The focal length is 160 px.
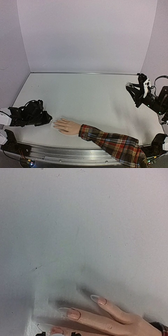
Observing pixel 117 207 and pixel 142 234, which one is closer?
pixel 117 207

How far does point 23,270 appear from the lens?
137 millimetres

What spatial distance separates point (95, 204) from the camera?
0.209 meters

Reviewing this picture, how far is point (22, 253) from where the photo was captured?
0.457ft

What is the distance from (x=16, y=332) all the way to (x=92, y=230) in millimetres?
145

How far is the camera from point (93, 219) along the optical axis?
0.201 m

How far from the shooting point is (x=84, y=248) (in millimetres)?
184

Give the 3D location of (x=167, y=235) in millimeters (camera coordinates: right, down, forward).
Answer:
(203, -42, 345)

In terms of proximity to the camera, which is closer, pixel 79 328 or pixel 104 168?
pixel 79 328

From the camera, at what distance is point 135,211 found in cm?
26.7

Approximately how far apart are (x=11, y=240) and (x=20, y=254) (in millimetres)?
16

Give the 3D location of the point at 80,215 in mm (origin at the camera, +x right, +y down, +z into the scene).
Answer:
(-4, -45, 189)

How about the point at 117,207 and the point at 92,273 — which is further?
the point at 117,207

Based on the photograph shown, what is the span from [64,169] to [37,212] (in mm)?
79

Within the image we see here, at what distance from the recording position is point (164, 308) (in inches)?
11.56

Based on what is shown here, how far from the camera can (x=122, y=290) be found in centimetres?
21.5

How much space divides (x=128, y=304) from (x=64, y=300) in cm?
11.0

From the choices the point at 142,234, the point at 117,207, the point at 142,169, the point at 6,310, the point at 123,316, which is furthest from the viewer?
the point at 142,169

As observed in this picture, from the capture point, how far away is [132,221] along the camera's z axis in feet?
0.841

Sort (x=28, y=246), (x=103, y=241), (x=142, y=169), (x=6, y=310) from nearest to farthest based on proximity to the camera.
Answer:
(x=6, y=310) → (x=28, y=246) → (x=103, y=241) → (x=142, y=169)

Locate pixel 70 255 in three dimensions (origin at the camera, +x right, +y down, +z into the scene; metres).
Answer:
(-0.015, 0.004, 0.171)

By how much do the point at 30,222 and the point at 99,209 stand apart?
0.332ft

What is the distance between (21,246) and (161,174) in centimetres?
49.5
